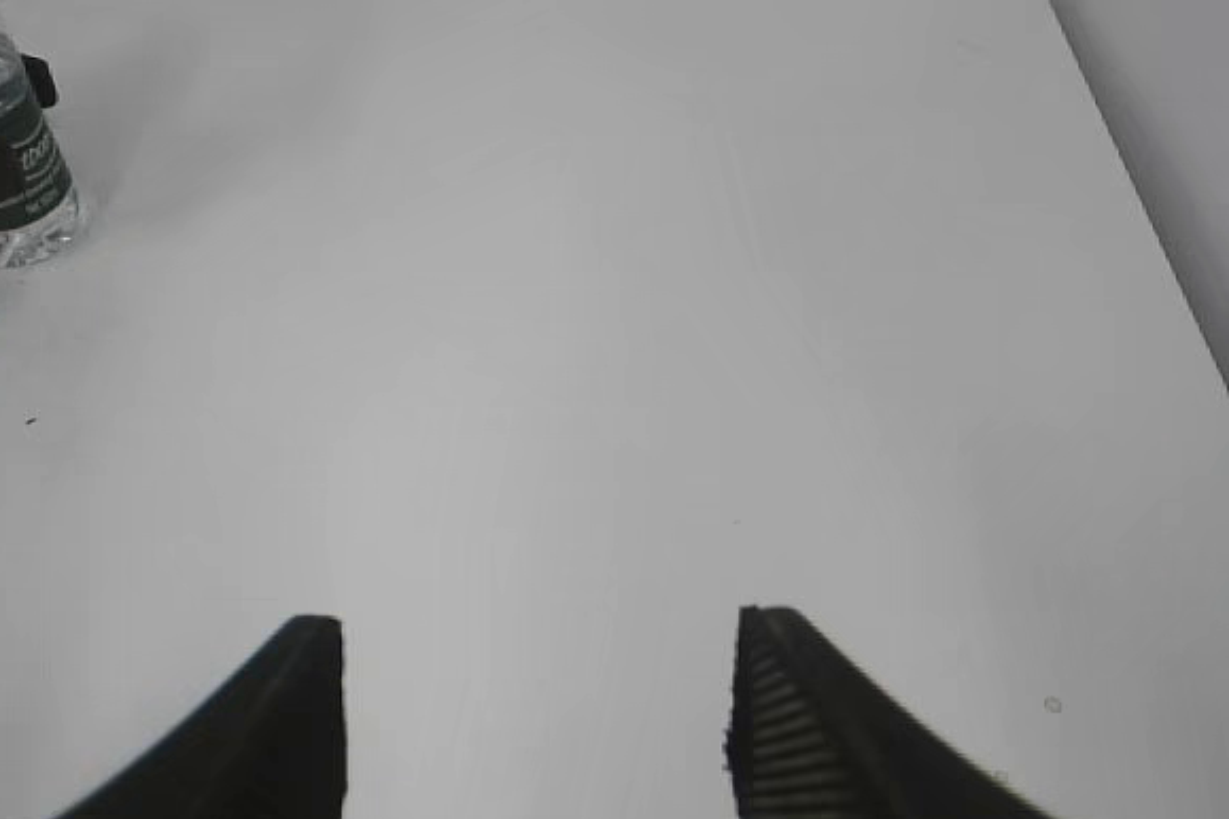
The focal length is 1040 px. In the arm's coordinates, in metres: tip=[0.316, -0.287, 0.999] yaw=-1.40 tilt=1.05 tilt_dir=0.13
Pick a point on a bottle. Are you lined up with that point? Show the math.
Bottle: pixel (30, 170)
Spot straight below the gripper: below the picture
Error right in the picture ≈ -0.206 m
Error up in the picture ≈ 0.335 m
Picture right, in the arm's axes = (cos(yaw), sin(yaw)) = (cos(-1.40), sin(-1.40)) = (0.170, -0.985)
Picture up, in the arm's axes = (-sin(yaw), cos(yaw)) = (0.985, 0.170)
Move = error right · picture right + error up · picture up = -0.206 · (0.170, -0.985) + 0.335 · (0.985, 0.170) = (0.295, 0.260) m
New position = tip + move = (0.316, -0.287) + (0.295, 0.260) = (0.611, -0.027) m
Distance to move = √(0.295² + 0.260²) = 0.393 m
Lined up (within 0.02 m)? 0.393 ≥ 0.02, so no
